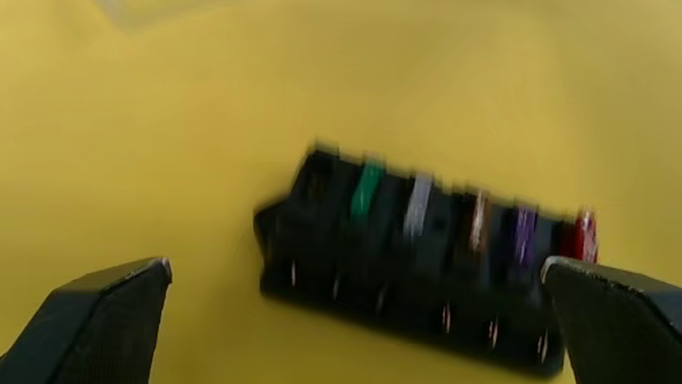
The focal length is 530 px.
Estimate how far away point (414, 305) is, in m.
0.150
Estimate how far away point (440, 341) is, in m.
0.151
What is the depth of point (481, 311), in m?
0.145
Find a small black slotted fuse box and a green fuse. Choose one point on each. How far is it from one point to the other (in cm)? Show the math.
Small black slotted fuse box: at (376, 245), depth ≈ 14.5 cm
Green fuse: at (372, 171), depth ≈ 15.3 cm
Offset in the image plane ≈ 2.1 cm
Depth offset = 15.3 − 14.5 = 0.8 cm
Straight-line distance = √(offset in the image plane² + depth offset²) = √(2.1² + 0.8²) = 2.2 cm
